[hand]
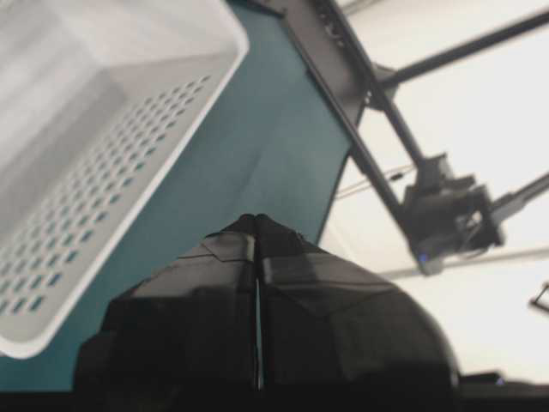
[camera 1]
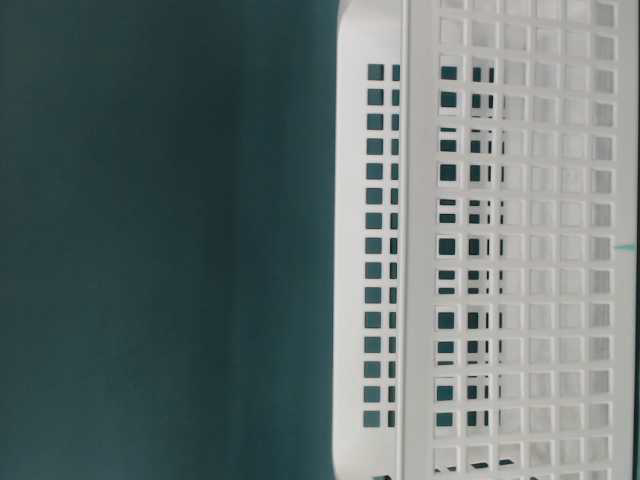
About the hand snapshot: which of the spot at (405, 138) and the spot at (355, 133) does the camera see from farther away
the spot at (405, 138)
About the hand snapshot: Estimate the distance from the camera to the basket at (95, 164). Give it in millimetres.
395 mm
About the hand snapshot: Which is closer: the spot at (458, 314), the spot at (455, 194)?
the spot at (455, 194)
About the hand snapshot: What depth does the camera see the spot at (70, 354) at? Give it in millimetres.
390 mm
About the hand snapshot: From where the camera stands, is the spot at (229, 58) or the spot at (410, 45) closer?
the spot at (229, 58)
